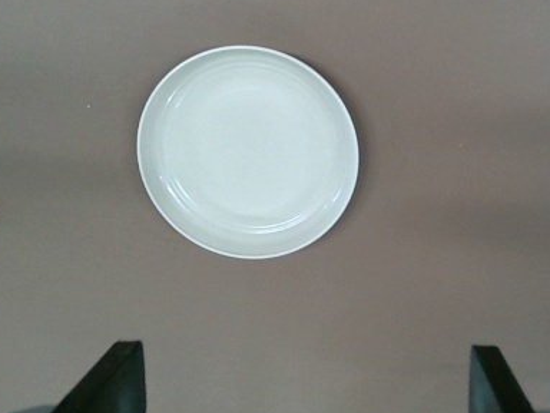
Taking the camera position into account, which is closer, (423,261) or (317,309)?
(423,261)

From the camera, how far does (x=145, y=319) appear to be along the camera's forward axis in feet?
2.02

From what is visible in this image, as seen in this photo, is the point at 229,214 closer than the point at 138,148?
No

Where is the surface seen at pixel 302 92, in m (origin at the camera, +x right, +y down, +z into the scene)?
(0.025, -0.101, 0.485)

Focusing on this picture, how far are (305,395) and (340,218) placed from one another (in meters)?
0.21

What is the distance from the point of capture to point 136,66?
0.51 metres

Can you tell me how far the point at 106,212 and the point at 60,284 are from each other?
3.97 inches

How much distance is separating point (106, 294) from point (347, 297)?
250mm

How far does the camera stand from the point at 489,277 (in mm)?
536

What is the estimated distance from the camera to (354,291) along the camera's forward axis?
0.56m

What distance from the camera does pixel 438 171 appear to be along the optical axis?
0.50 metres

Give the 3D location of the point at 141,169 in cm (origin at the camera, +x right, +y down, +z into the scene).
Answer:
(-12.0, -3.4, 52.1)

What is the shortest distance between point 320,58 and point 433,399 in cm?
38.3

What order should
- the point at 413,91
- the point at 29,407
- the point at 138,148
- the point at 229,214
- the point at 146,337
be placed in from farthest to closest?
the point at 29,407, the point at 146,337, the point at 229,214, the point at 138,148, the point at 413,91

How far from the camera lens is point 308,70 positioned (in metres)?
0.46

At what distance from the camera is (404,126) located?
49.2cm

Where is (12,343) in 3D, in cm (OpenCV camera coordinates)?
(-28.1, 14.6, 65.3)

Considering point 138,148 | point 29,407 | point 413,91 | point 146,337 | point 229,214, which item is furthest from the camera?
point 29,407

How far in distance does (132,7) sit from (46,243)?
10.10 inches

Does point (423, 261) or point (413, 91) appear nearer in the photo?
point (413, 91)

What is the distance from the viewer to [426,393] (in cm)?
60.0

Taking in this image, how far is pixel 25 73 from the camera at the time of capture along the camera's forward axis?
53.0 cm

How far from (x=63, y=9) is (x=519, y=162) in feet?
1.42
